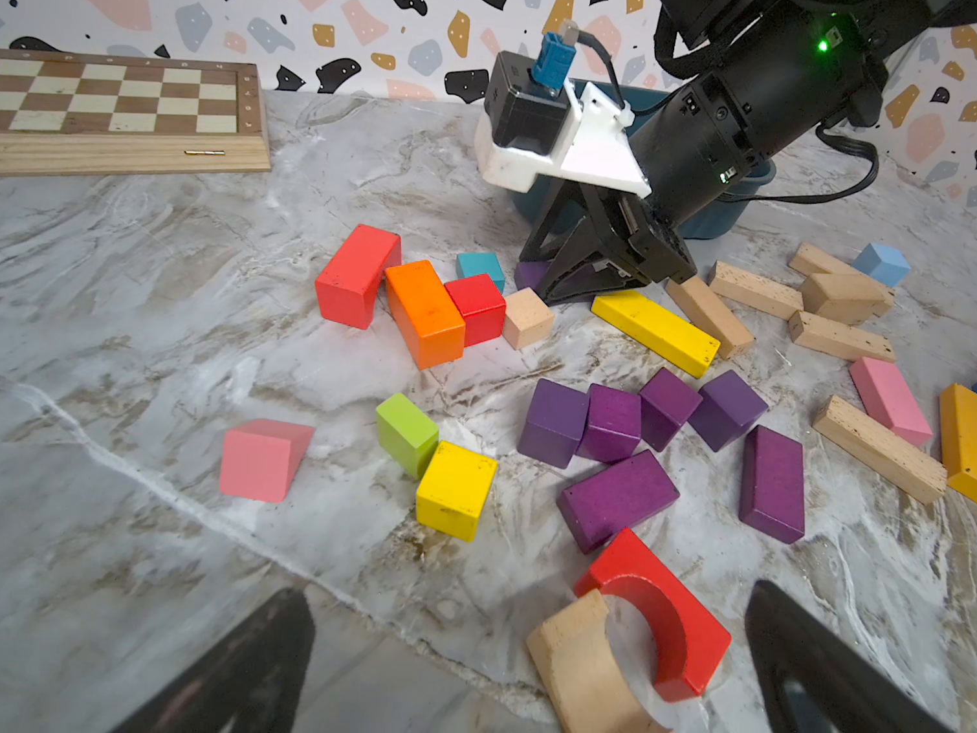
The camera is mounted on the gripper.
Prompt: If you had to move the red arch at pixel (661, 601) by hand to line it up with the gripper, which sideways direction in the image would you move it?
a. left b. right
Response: a

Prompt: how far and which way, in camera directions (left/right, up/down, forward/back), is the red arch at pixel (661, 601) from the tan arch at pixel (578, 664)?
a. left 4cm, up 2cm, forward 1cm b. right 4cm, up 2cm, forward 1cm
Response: b

